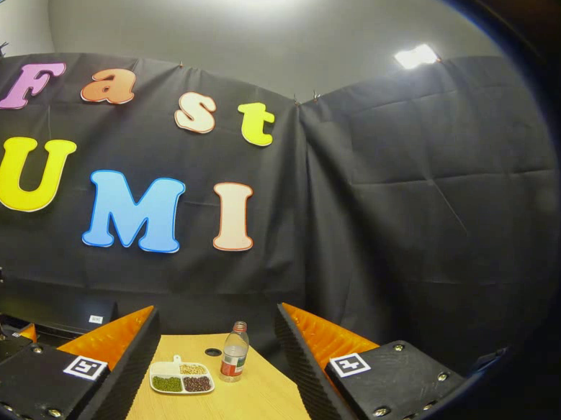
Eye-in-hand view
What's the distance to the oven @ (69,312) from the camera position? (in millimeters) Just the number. 292
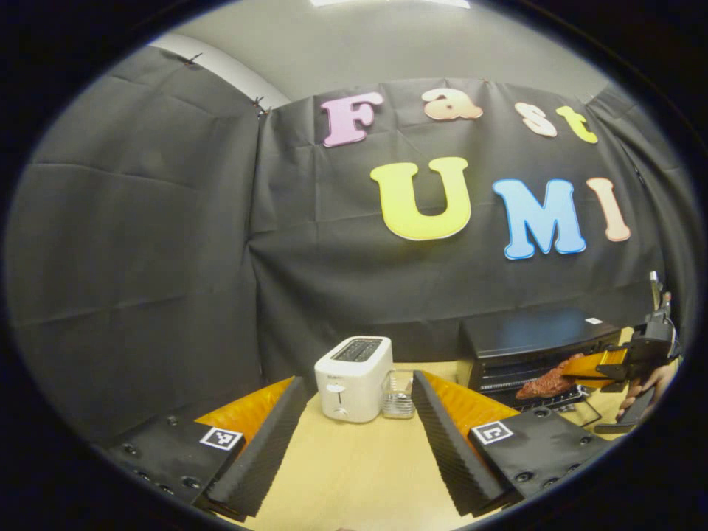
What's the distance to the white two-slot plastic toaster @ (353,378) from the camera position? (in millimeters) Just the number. 422
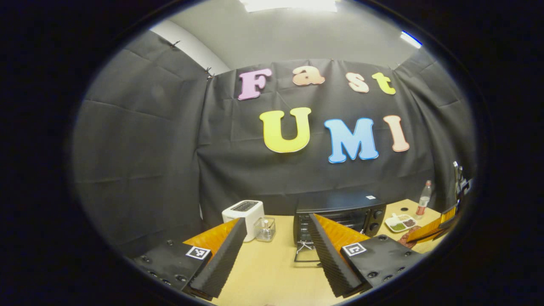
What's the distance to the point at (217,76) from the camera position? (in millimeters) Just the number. 1131
